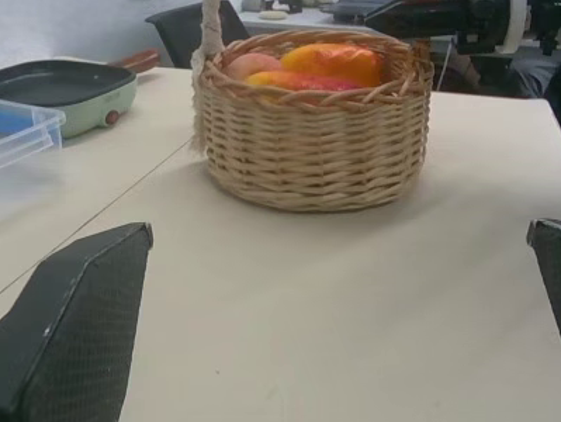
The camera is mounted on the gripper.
[INFO] the spot at pixel (416, 234) depth: 41.2 cm
[INFO] camera range to the spot at pixel (481, 11): 38.0 cm
[INFO] camera distance difference the spot at pixel (104, 137) vs the spot at pixel (311, 259): 21.0 cm
[INFO] the spot at pixel (408, 93) camera range: 40.1 cm
[INFO] real distance the spot at pixel (104, 137) to the spot at pixel (369, 259): 34.3 cm
[INFO] the spot at pixel (49, 400) vs the spot at pixel (369, 259) closest: the spot at pixel (49, 400)
